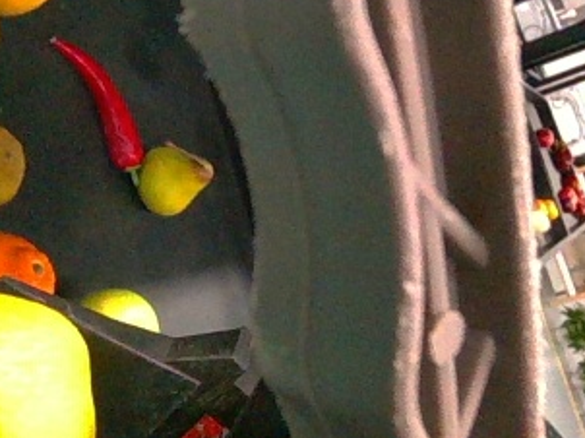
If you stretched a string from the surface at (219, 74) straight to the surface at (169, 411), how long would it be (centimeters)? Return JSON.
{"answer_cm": 14.6}
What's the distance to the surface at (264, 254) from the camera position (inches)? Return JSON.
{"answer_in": 2.6}
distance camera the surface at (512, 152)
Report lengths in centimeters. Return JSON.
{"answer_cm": 6.3}
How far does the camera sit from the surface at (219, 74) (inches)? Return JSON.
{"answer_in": 2.5}
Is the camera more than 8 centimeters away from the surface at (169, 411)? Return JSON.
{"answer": true}
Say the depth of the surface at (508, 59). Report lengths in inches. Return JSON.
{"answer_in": 2.4}
